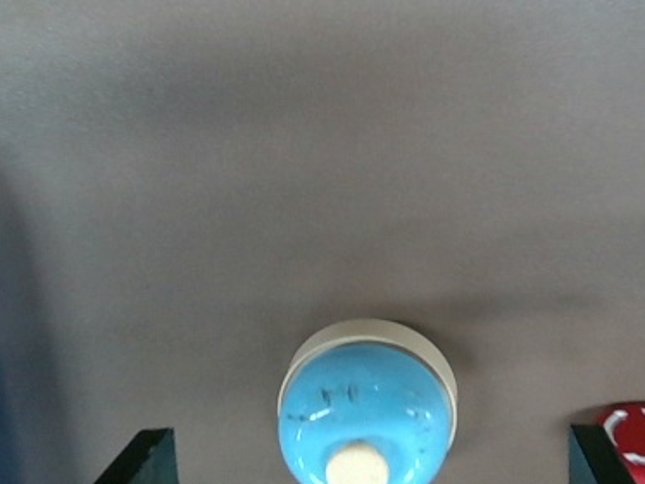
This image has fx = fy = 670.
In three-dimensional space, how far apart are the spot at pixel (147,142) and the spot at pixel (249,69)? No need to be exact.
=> 4 cm
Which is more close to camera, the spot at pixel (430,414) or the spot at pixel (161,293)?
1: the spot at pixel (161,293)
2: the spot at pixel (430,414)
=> 2
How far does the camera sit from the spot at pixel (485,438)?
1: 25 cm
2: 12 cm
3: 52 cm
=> 1
